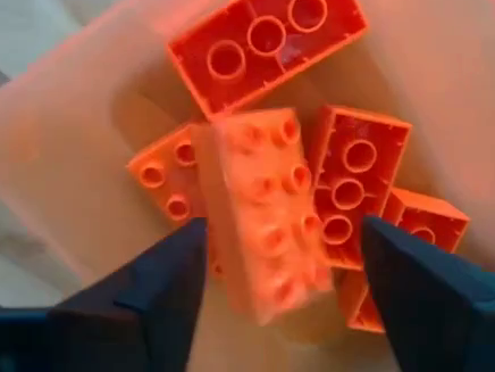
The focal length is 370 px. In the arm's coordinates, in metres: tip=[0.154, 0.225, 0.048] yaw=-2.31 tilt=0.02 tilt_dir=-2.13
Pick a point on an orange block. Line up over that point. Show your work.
Orange block: at (266, 218)
Spot straight below the gripper: (285, 222)
Gap right in the picture ≈ -0.006 m
Gap up in the picture ≈ 0.002 m
Picture right, in the arm's axes = (cos(yaw), sin(yaw)) = (cos(-2.31), sin(-2.31)) = (-0.674, -0.739)
Picture up, in the arm's axes = (-sin(yaw), cos(yaw)) = (0.739, -0.674)
Move = gap right × picture right + gap up × picture up = -0.006 × (-0.674, -0.739) + 0.002 × (0.739, -0.674) = (0.006, 0.003) m
New position = tip + move = (0.154, 0.225) + (0.006, 0.003) = (0.160, 0.228) m
Length of the move = √(0.006² + 0.003²) = 0.007 m
Lined up already (within 0.02 m)? 0.007 < 0.02, so yes
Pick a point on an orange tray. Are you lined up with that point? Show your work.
Orange tray: at (472, 110)
Spot straight below the gripper: (285, 222)
Gap right in the picture ≈ 0.090 m
Gap up in the picture ≈ 0.023 m
Picture right, in the arm's axes = (cos(yaw), sin(yaw)) = (cos(-2.31), sin(-2.31)) = (-0.674, -0.739)
Picture up, in the arm's axes = (-sin(yaw), cos(yaw)) = (0.739, -0.674)
Move = gap right × picture right + gap up × picture up = 0.090 × (-0.674, -0.739) + 0.023 × (0.739, -0.674) = (-0.044, -0.082) m
New position = tip + move = (0.154, 0.225) + (-0.044, -0.082) = (0.110, 0.143) m
Length of the move = √((-0.044)² + (-0.082)²) = 0.093 m
Lined up (within 0.02 m)? 0.093 ≥ 0.02, so no
